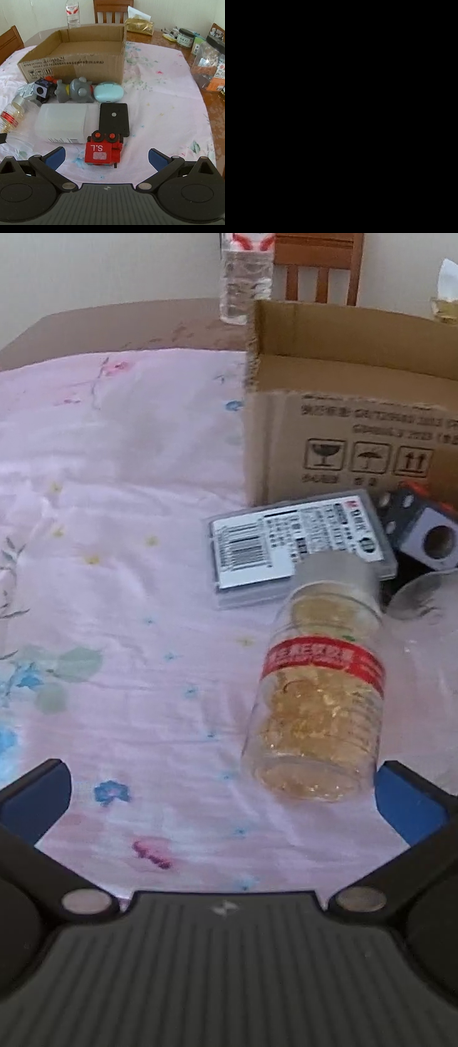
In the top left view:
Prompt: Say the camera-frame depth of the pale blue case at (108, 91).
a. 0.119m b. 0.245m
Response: b

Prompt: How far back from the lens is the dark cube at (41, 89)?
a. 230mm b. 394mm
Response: a

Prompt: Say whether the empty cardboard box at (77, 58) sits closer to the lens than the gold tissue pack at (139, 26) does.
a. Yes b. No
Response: a

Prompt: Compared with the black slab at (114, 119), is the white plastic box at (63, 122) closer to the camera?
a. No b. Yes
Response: b

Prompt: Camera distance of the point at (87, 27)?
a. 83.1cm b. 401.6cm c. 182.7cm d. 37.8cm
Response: d

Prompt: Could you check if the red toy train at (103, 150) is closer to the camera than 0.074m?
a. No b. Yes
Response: a

